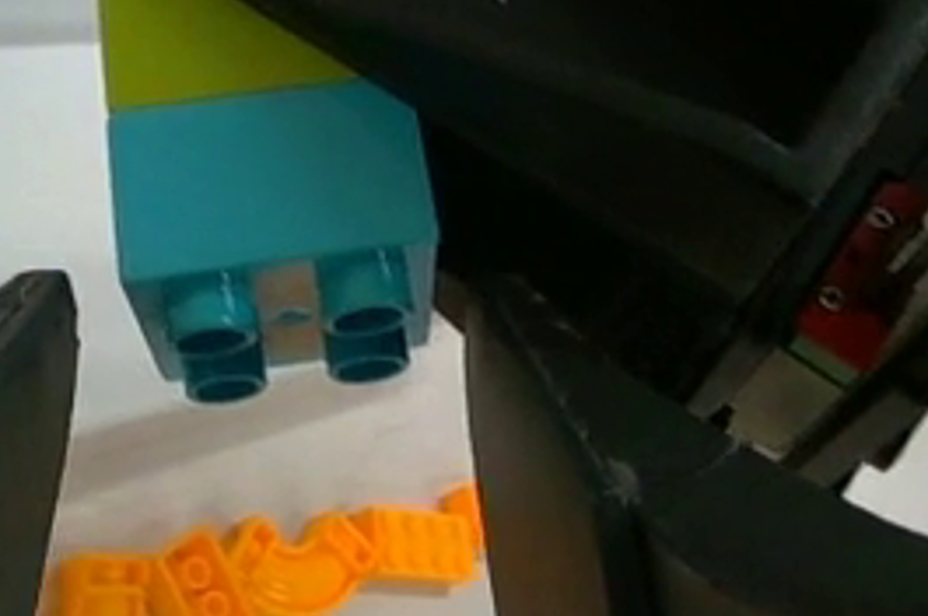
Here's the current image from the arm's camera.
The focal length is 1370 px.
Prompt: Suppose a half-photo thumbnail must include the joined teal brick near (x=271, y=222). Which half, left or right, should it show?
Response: left

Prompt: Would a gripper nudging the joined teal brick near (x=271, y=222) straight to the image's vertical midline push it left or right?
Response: right

